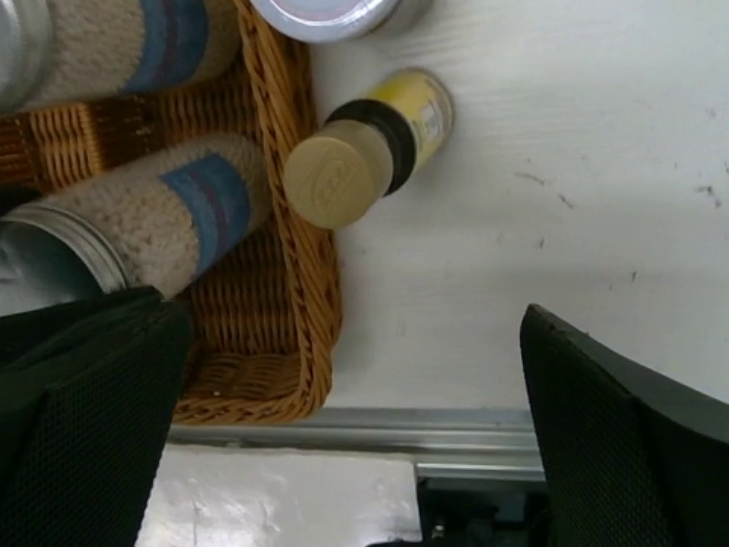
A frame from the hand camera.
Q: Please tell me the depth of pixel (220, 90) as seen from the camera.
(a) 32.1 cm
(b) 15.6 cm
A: (a) 32.1 cm
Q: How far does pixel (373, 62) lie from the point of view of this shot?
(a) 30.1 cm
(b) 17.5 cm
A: (a) 30.1 cm
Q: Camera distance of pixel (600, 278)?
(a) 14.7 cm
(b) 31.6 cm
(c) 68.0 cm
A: (b) 31.6 cm
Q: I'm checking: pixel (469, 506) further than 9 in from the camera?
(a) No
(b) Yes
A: (b) Yes
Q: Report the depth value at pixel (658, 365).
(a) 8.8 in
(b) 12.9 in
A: (b) 12.9 in
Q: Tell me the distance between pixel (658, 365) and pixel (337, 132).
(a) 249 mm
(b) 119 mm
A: (a) 249 mm
